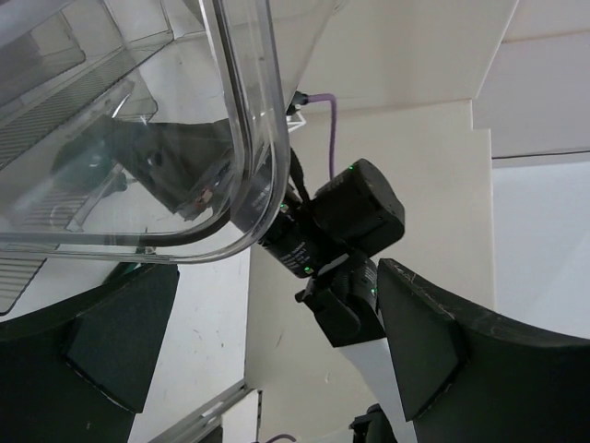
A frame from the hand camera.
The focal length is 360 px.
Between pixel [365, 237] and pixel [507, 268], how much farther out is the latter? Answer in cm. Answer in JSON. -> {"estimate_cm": 100}
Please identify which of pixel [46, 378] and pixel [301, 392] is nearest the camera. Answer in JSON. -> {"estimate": "pixel [46, 378]"}
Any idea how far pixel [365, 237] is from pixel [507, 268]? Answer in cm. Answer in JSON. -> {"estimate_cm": 125}
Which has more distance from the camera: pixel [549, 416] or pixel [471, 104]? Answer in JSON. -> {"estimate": "pixel [471, 104]"}
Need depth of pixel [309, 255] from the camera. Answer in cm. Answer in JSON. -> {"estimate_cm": 33}
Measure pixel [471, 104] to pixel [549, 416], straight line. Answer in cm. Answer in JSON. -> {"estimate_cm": 96}
